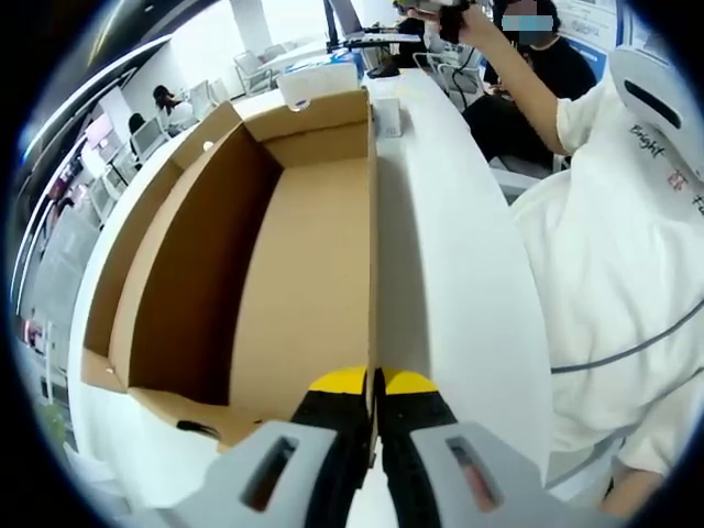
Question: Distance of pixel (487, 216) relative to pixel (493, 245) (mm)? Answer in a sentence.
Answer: That's roughly 36 millimetres.

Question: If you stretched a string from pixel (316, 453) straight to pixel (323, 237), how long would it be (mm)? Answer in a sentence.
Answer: It's about 187 millimetres.

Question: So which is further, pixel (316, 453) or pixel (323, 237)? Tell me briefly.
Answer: pixel (323, 237)

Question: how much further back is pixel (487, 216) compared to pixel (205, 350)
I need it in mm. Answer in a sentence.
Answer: Depth difference is 58 millimetres.

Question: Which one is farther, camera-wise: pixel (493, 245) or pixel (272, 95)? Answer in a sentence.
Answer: Pixel (272, 95) is the farther one.

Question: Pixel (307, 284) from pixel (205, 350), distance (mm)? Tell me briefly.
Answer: Looks like 110 millimetres.

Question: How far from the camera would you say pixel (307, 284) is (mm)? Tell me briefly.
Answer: Maybe 190 millimetres.

